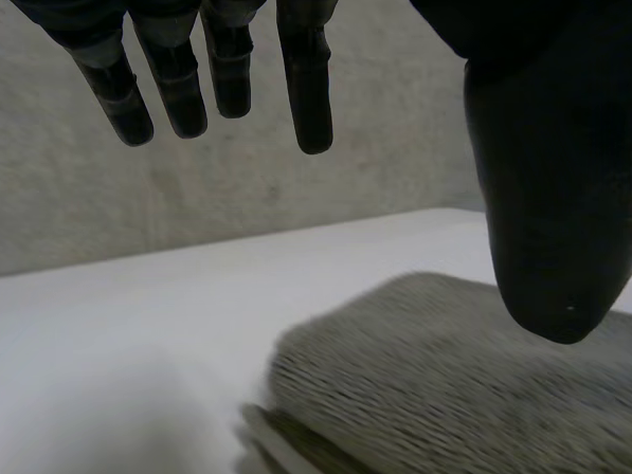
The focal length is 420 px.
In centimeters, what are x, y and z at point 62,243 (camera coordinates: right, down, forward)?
(-34.4, 0.9, 55.7)

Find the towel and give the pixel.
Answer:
(469, 392)

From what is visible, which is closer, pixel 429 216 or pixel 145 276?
pixel 145 276

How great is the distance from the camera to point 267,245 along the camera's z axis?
65.5cm

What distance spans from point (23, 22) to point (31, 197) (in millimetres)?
208

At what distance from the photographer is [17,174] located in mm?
515

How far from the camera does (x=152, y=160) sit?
0.604 metres

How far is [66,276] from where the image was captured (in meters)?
0.526

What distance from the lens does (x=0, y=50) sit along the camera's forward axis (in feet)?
1.595

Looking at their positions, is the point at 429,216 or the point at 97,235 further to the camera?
the point at 429,216

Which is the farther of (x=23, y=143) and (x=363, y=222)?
(x=363, y=222)

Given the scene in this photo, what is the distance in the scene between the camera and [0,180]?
507mm

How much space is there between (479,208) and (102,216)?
86.2 centimetres

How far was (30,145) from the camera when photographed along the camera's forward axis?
1.700ft

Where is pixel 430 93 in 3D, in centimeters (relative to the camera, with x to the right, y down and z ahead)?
(24.3, -30.5, 89.0)

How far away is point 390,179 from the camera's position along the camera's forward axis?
872mm

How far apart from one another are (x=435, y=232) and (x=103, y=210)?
20.43 inches

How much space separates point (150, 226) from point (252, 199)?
171 millimetres
